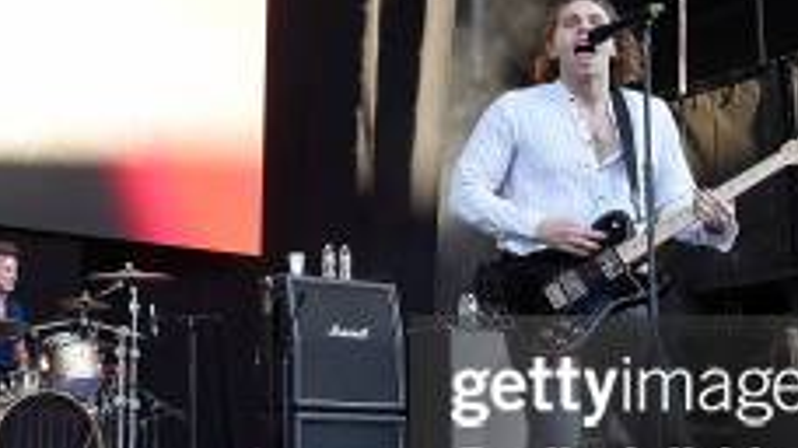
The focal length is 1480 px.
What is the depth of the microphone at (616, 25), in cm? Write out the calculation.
Edges: (578, 40), (669, 11)
Actual size parallel to the image plane ≈ 21.7 cm
Size in pixels = √((669 - 578)² + (40 - 11)²) = 96 px
Distance = focal length · actual size / size in pixels = 1480 · 21.7 / 96 = 334.5 cm
